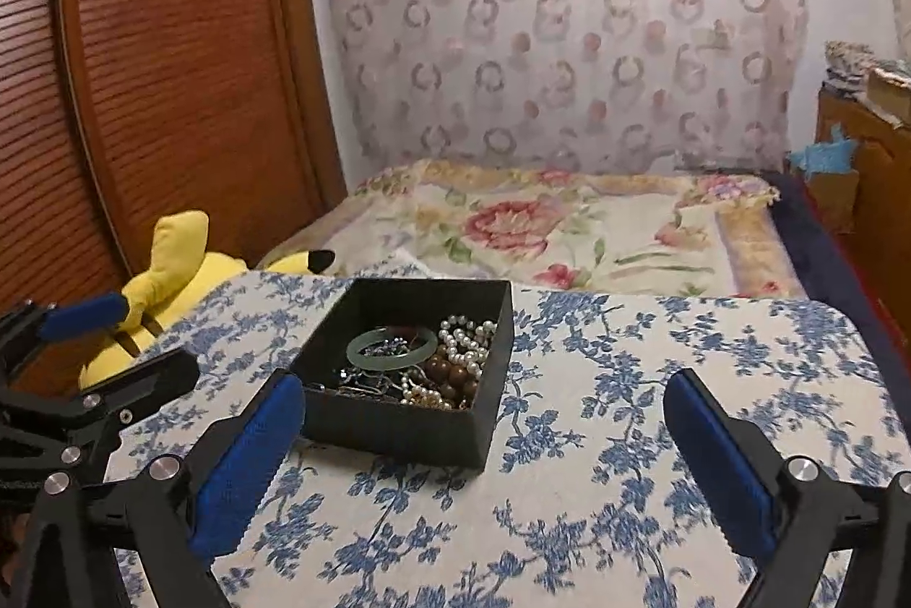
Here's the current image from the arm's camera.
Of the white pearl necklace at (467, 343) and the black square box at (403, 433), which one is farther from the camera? the white pearl necklace
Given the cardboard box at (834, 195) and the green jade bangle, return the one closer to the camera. the green jade bangle
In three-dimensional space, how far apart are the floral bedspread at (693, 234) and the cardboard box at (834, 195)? ~913 mm
